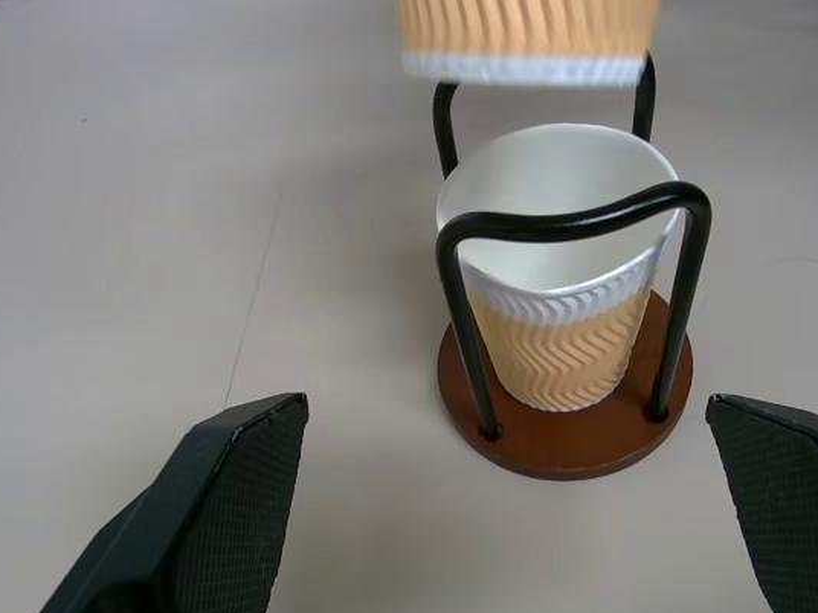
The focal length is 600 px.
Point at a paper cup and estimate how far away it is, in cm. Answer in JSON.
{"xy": [460, 40], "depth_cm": 11.5}
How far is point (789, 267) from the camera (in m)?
0.26
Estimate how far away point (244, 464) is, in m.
0.08
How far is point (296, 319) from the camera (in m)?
0.30
